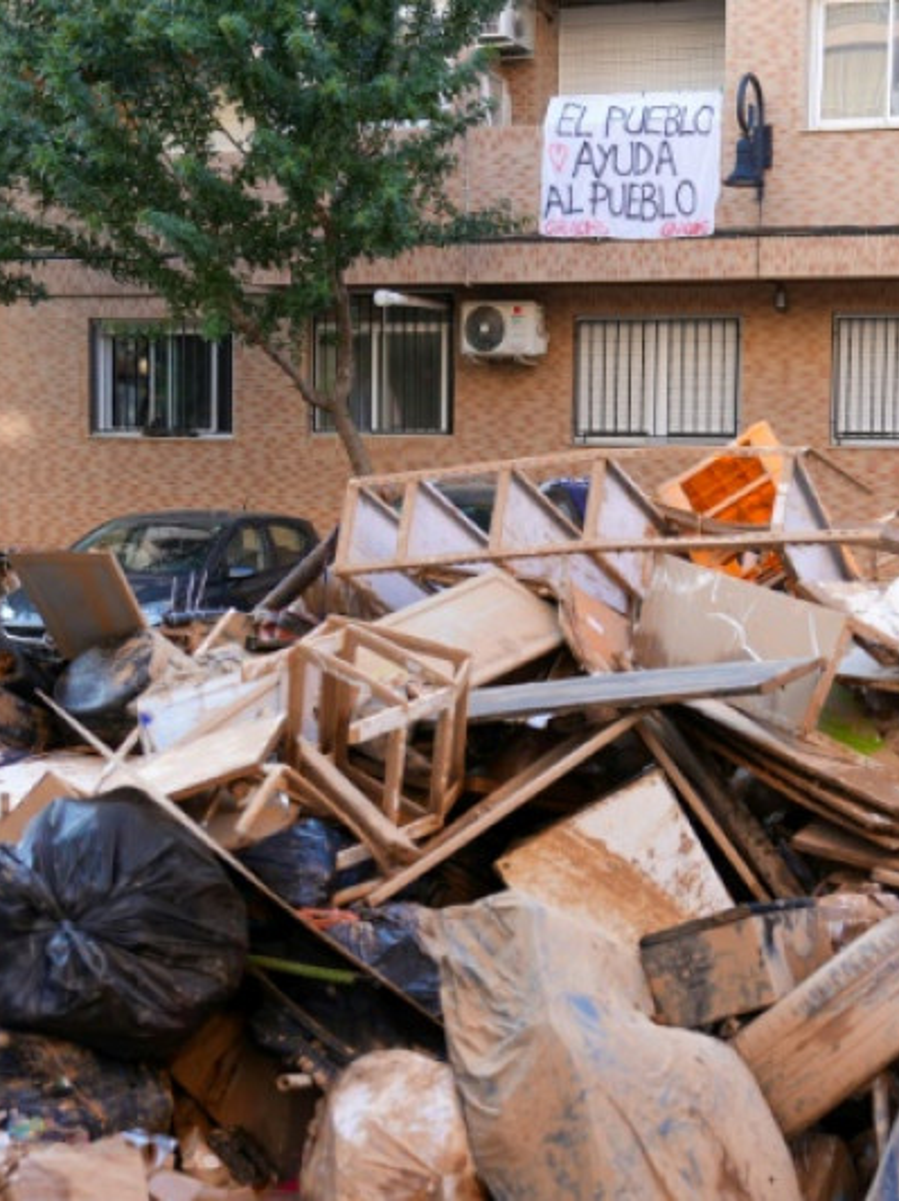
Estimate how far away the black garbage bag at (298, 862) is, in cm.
519.1
